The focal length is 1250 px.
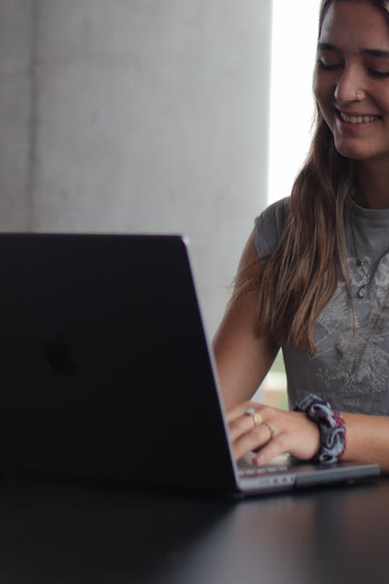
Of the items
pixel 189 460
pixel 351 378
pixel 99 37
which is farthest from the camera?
pixel 99 37

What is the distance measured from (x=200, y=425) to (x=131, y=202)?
2504mm

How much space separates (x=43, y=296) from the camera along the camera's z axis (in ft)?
3.70

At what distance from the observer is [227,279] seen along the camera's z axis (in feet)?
11.9

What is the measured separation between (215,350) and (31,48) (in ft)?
6.56

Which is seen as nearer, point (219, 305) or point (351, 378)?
point (351, 378)

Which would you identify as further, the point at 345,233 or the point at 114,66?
the point at 114,66

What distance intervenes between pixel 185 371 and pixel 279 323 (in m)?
0.68

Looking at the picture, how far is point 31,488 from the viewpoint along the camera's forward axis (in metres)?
1.22

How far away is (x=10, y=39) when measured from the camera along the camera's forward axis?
357 cm

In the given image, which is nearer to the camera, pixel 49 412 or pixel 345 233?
pixel 49 412

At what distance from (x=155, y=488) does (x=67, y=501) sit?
86 millimetres

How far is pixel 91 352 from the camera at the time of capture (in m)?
1.11

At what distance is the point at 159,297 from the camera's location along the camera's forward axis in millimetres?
1056

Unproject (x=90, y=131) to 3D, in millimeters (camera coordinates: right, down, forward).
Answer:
(-296, -456, 3544)

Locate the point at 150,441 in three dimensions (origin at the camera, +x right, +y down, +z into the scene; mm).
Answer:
(-38, 131, 1127)

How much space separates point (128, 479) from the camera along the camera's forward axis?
1.18m

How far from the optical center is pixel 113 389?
112 centimetres

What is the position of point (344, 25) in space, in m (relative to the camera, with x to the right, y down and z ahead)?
(0.20, -0.36, 1.68)

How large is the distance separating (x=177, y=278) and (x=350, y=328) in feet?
2.11

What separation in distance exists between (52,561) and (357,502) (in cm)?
36

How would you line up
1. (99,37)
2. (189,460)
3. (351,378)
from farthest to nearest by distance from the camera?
(99,37)
(351,378)
(189,460)

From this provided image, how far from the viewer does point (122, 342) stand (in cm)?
109
